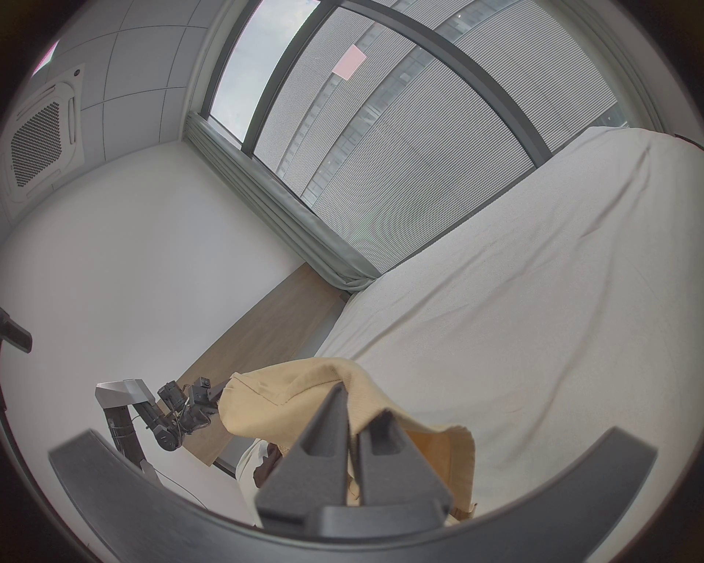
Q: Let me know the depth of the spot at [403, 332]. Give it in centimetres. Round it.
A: 61 cm
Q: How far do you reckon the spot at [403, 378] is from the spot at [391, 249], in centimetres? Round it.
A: 104 cm
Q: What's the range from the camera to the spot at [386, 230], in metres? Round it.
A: 1.29 m
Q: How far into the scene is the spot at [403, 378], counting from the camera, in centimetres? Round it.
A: 44 cm
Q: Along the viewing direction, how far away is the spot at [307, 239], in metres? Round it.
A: 1.40 m
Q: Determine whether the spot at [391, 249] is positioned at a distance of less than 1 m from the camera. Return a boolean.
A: false
